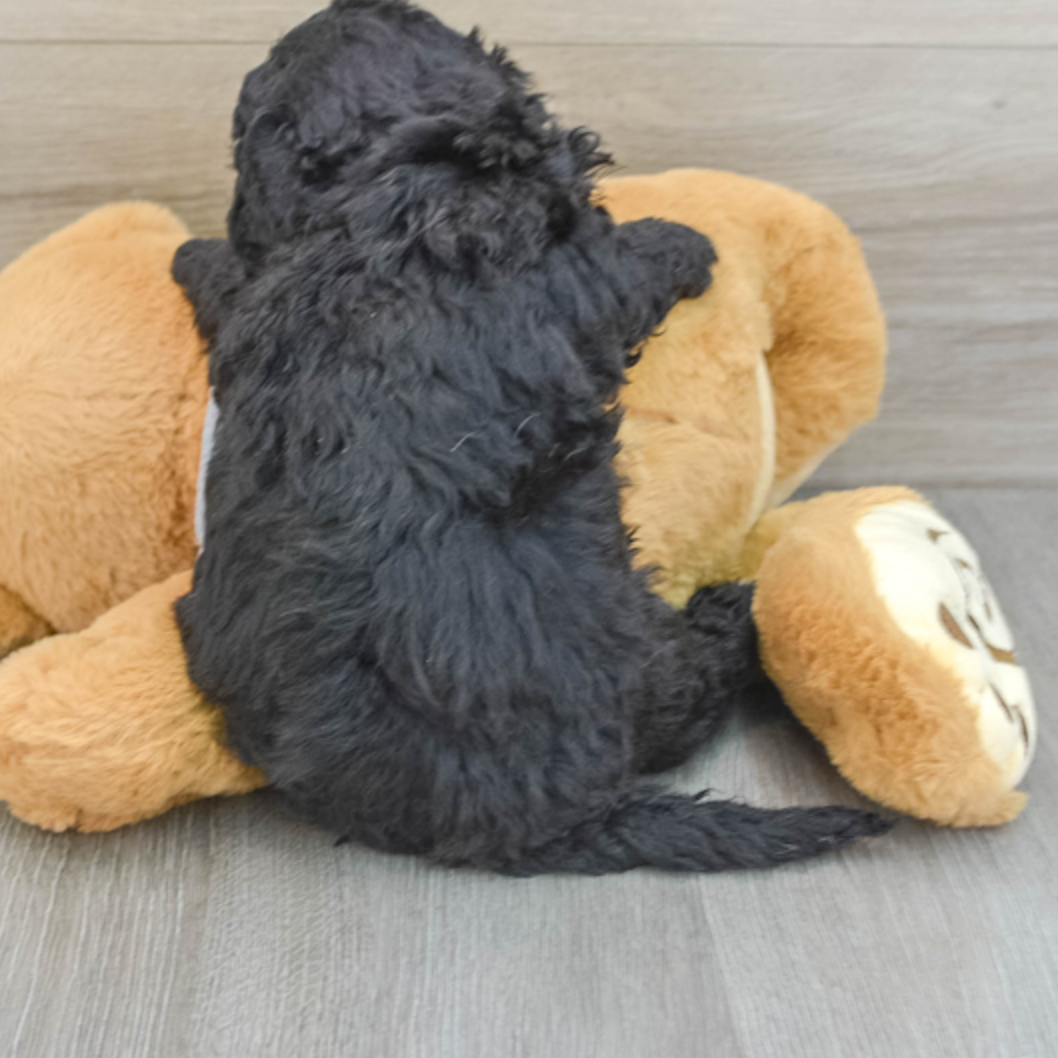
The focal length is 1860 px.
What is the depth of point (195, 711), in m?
0.61
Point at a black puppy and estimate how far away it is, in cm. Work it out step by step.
Pixel: (451, 477)
Opposite edges: (337, 3), (547, 867)
Size in pixels = √((547 − 337)² + (867 − 3)²) = 889 px
Actual size ≈ 27.9 cm
Distance from the camera = focal length × actual size ÷ size in pixels = 1860 × 27.9 ÷ 889 = 58.4 cm
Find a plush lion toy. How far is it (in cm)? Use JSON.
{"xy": [695, 511], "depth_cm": 67.4}
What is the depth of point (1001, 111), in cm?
77.7
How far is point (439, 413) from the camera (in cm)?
56.8
